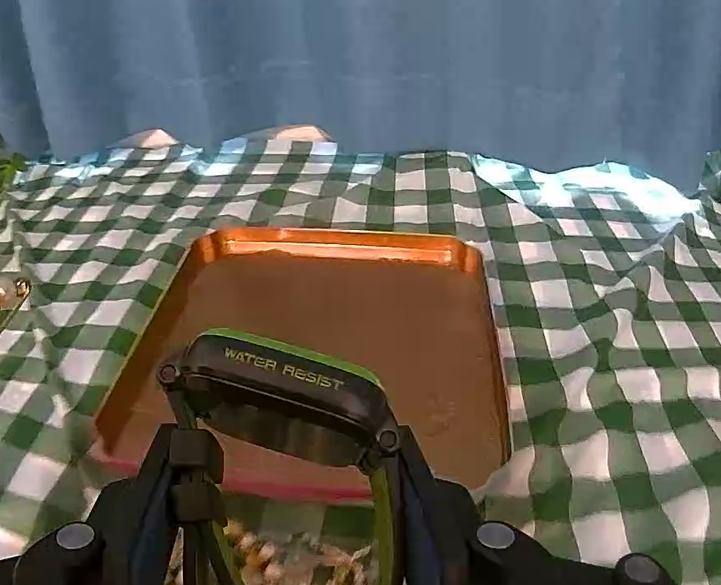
Operator: Is the surface at <659, 37> farther from the camera than the surface at <381, 367>, or is it the other way around? Tell me briefly.
Robot: The surface at <659, 37> lies farther out.
Operator: Is the surface at <614, 374> more in the foreground than the surface at <377, 127>? Answer yes or no.
Robot: Yes
Operator: How far is the surface at <227, 149> from me, looking through this camera? Tell me briefly.
Robot: About 640 mm.
Operator: Is it the surface at <263, 463> or the surface at <526, 57> that's closer to the camera? Tell me briefly.
Robot: The surface at <263, 463>, I think.
Operator: Straight-line distance, the surface at <381, 367> to the surface at <659, 37>? Tell me briefly.
Robot: Roughly 462 mm in a straight line.
Operator: Distance between the surface at <614, 374> and the surface at <526, 57> please
Tell me briefly.
Robot: Just about 329 mm.
